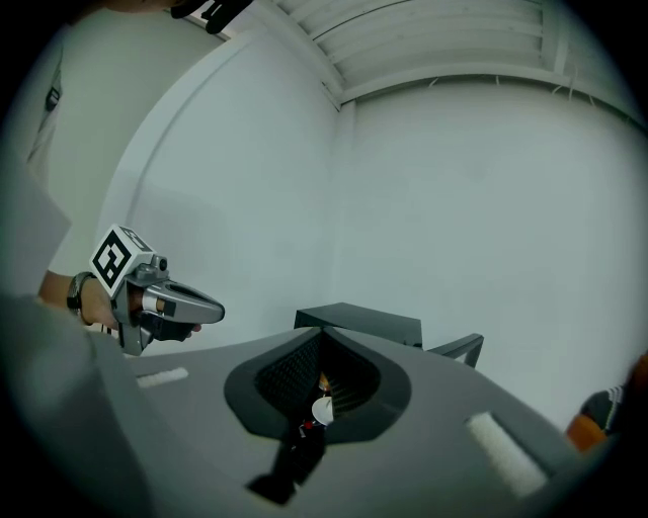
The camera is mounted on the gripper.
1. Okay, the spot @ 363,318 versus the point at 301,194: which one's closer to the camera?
spot @ 363,318
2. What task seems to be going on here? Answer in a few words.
Using a hand-held gripper
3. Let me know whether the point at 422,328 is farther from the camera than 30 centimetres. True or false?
true
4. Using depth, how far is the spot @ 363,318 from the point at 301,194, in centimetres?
74.4
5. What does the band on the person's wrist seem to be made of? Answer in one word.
Metal
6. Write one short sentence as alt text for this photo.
A fisheye view of a white-walled room where a hand holds a grey device topped with a black and white marker cube.
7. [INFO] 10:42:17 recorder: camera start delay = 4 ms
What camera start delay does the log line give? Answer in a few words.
4 ms
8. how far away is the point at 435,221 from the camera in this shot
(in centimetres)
66.3
